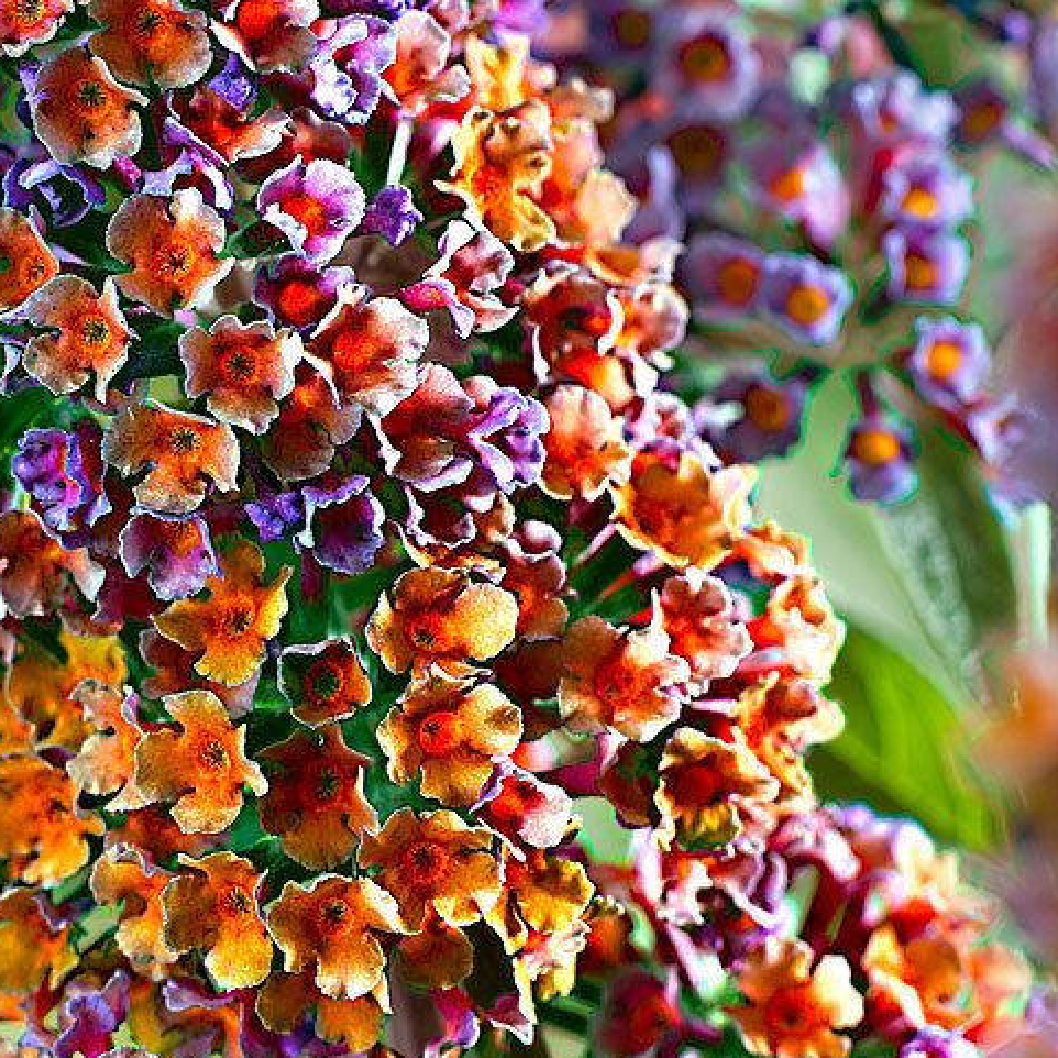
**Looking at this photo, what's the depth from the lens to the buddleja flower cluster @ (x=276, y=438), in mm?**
The depth is 288mm.

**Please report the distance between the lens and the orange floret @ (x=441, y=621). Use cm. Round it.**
That's 29cm.

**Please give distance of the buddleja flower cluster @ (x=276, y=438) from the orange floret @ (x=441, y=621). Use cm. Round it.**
Somewhere around 2cm.

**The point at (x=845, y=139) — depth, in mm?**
Somewhere near 375mm.

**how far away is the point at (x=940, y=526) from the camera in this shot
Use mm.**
Somewhere near 378mm.

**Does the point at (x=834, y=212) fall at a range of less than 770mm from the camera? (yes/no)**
Yes.

